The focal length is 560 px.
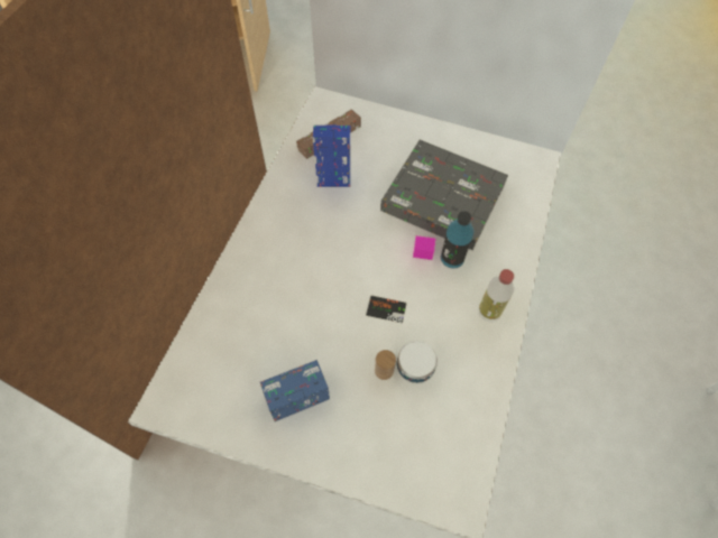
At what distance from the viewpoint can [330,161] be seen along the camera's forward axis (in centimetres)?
135.0

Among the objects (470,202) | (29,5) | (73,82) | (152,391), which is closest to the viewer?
(29,5)

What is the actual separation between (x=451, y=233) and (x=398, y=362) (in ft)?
0.999

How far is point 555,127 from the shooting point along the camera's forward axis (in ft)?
4.870

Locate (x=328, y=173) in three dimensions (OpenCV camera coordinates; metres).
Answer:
(-0.075, -0.238, 1.387)

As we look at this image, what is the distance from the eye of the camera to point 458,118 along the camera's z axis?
1.578 m

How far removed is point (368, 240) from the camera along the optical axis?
135.5 centimetres

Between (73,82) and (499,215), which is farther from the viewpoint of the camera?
(499,215)

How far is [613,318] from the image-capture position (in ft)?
6.561

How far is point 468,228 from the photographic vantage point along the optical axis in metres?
1.198

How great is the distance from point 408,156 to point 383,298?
40.1cm

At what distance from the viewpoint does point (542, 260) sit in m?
2.123

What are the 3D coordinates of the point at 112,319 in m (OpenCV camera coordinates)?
(-0.596, 0.124, 1.391)

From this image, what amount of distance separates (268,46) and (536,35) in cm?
174.7

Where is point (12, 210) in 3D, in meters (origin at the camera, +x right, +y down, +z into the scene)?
(-0.594, -0.102, 0.997)

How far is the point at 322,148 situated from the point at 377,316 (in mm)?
414

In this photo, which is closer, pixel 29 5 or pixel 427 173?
pixel 29 5

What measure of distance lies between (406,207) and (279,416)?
0.570 m

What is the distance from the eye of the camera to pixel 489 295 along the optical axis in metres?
1.162

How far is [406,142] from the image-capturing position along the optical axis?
4.971ft

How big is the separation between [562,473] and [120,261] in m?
1.432

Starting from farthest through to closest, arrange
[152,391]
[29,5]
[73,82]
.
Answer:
1. [152,391]
2. [73,82]
3. [29,5]
